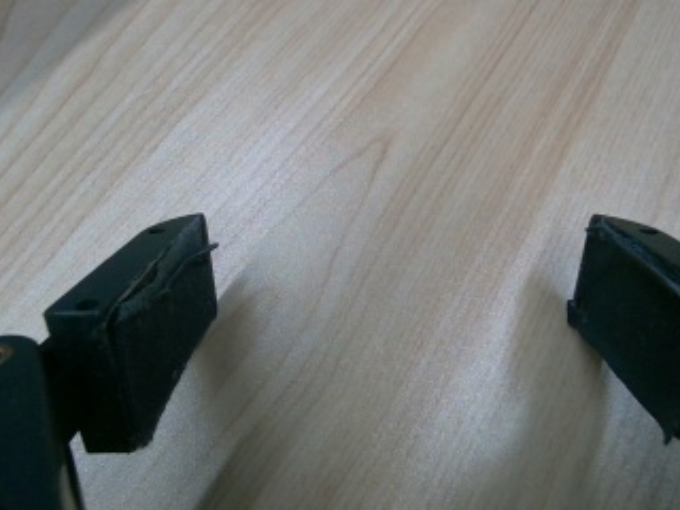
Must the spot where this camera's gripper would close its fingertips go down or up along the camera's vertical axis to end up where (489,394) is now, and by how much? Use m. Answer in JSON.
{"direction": "down", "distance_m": 0.022}

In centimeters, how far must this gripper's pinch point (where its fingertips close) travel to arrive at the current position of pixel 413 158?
3.1

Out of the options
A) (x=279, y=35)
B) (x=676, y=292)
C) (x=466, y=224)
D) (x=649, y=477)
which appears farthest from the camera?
(x=279, y=35)

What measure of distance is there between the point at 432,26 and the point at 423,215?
0.212ft

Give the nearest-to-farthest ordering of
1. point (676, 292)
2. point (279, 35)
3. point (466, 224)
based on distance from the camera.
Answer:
point (676, 292), point (466, 224), point (279, 35)

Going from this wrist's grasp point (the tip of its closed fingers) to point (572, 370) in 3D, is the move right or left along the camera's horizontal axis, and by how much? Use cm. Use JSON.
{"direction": "right", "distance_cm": 3.3}

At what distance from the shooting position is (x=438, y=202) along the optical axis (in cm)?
11.1

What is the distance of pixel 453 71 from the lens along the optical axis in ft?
0.420

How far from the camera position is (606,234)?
62 mm

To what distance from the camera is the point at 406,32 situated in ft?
0.442

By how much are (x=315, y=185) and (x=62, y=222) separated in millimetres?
61

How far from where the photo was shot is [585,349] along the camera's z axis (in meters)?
0.095

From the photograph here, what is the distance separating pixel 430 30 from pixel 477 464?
117 millimetres

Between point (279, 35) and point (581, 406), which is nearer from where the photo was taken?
point (581, 406)

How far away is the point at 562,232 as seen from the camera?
107mm

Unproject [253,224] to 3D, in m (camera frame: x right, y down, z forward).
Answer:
(-0.020, -0.007, 0.110)

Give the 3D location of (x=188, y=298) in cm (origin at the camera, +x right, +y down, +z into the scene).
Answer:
(-2.3, 0.7, 7.2)

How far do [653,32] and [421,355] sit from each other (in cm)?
12.2

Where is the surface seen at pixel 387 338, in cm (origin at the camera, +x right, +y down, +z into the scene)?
(1.0, 1.8, 9.8)

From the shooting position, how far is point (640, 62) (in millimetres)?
128

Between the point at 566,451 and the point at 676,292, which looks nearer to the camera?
the point at 676,292

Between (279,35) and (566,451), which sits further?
(279,35)

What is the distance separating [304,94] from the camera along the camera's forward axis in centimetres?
12.6

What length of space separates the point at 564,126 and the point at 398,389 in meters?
0.082

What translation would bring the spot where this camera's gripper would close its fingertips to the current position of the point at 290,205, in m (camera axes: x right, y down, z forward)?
(-0.028, -0.018, 0.000)

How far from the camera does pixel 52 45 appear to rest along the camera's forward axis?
136 mm

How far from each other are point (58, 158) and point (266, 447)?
9.0 cm
